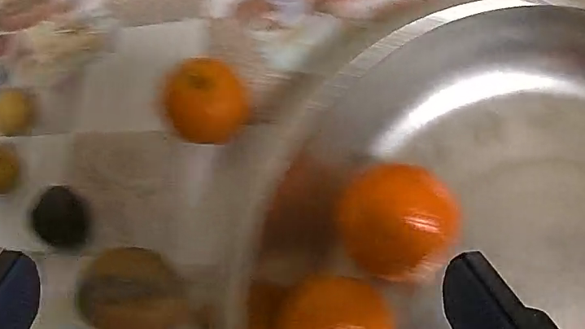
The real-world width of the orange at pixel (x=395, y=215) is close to 3.9cm.
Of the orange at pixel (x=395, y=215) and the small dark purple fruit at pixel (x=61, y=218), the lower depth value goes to the orange.
